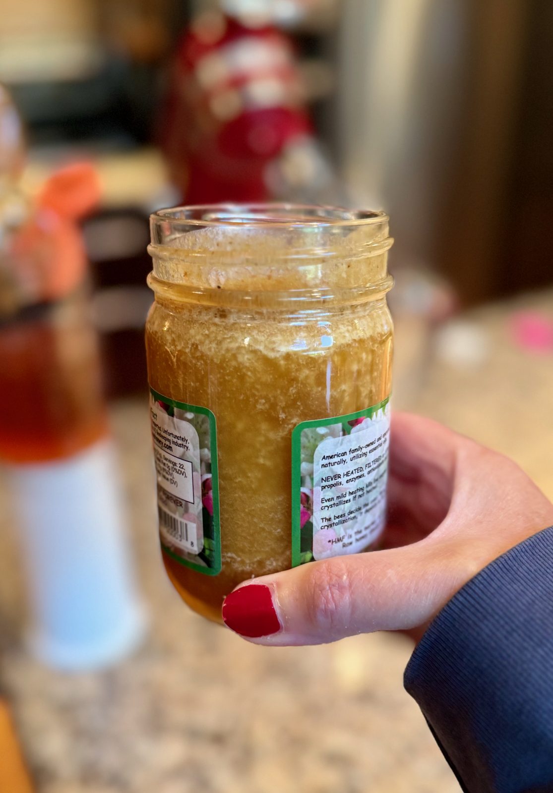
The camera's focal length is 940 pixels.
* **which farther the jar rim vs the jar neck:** jar rim
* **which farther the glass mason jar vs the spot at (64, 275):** spot at (64, 275)
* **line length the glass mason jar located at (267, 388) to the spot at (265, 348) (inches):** 0.4
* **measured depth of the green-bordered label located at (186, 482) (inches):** 10.9
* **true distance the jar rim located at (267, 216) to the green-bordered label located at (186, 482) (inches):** 4.0
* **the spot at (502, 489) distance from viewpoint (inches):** 11.6
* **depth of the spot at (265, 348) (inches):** 10.3
